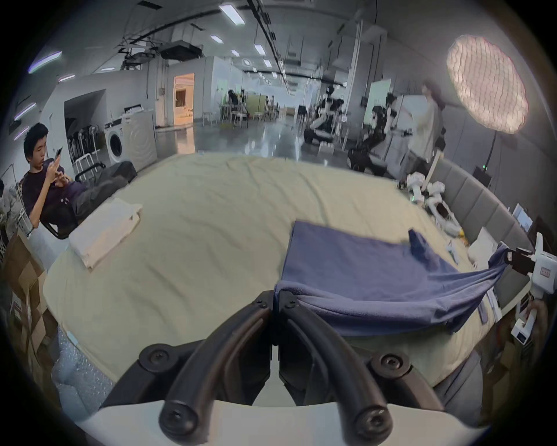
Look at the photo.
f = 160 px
- Looking at this photo, what's the depth of the point at (x=310, y=181)?
- The estimated depth of the point at (x=310, y=181) from the camera is 75.0 centimeters.
- Which is nearest the camera out of the point at (x=408, y=276) and the point at (x=368, y=208)?
- Of the point at (x=408, y=276) and the point at (x=368, y=208), nearest the camera position is the point at (x=408, y=276).
- Given 500 centimeters, is the point at (x=358, y=152) nearer the camera than that? Write 1 for yes and 0 for no.
- 1
- Depth estimate for the point at (x=168, y=139), please.
- The camera sees the point at (x=168, y=139) at a depth of 339.0 centimeters.
- What's the depth to the point at (x=383, y=269)?
- The distance from the camera to the point at (x=383, y=269) is 38.9 centimeters.
- How far back from the lens is the point at (x=355, y=160)?
- The point at (x=355, y=160) has a depth from the camera of 239.9 centimeters.
- how far between the point at (x=358, y=152) and the point at (x=368, y=208)
- From the point at (x=358, y=152) to the point at (x=368, y=208) it is 225.6 centimeters.
- What's the straight distance from the point at (x=408, y=276) over to the point at (x=168, y=139)?
- The straight-line distance between the point at (x=408, y=276) and the point at (x=168, y=139) is 510.1 centimeters.
